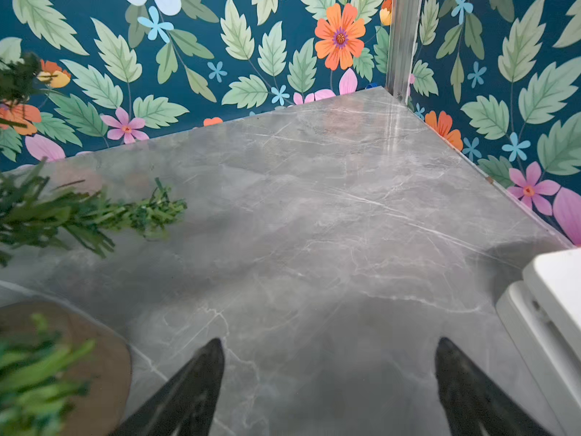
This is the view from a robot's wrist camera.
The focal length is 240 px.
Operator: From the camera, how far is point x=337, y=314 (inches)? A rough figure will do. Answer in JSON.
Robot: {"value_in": 7}
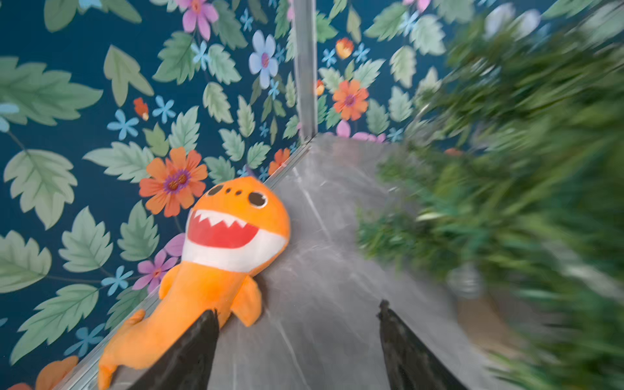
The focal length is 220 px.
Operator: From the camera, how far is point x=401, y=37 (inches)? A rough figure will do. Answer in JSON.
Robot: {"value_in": 17}
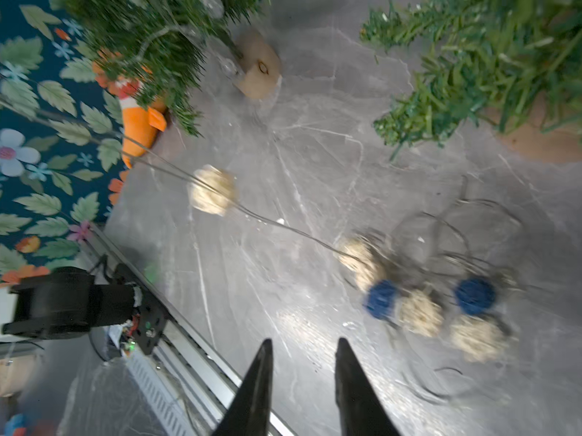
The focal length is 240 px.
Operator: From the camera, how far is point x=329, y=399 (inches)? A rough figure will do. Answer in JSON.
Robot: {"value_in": 10}
